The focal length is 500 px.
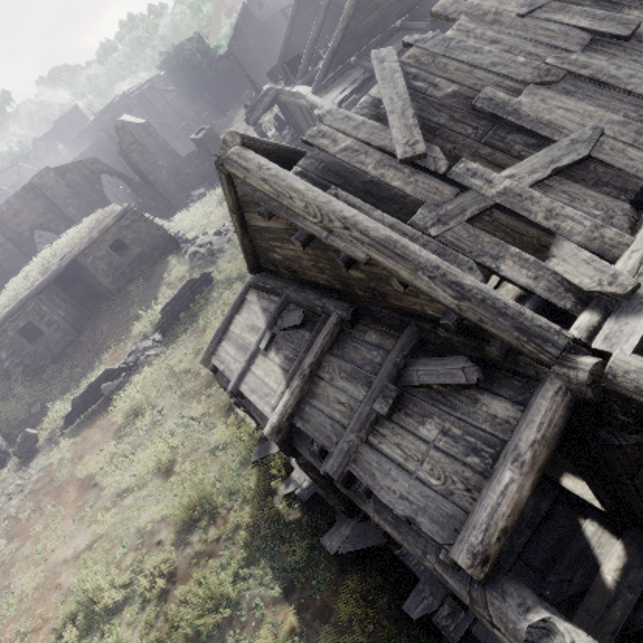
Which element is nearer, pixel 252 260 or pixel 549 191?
pixel 549 191

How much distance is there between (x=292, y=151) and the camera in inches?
324

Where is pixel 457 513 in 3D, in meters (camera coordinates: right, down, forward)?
(1.42, 1.99, 5.19)

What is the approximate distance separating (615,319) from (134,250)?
22.9m

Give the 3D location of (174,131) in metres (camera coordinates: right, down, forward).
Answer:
(-16.21, -21.07, 54.76)

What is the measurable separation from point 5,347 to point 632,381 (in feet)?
78.0

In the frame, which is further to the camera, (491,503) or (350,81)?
(350,81)

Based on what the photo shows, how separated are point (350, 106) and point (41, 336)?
16.6m

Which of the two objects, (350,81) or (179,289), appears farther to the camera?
(179,289)

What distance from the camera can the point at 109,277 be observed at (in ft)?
77.8

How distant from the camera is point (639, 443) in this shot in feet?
16.3

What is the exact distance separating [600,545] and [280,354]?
5834 millimetres

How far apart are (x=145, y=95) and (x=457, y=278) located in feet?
187

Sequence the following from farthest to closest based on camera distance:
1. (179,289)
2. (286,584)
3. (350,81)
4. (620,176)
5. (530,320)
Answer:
(179,289) → (350,81) → (286,584) → (620,176) → (530,320)

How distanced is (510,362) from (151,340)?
16506mm

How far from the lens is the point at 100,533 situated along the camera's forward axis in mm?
13691

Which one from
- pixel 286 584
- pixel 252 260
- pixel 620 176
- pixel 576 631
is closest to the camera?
pixel 576 631

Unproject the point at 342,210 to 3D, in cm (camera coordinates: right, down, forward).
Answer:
(27, -142, 633)

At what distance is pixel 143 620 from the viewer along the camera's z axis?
10483mm

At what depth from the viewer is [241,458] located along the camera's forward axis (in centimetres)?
1282

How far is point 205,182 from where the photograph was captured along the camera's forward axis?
34.2 meters

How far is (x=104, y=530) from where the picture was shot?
13565mm

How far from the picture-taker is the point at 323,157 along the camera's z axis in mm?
7163
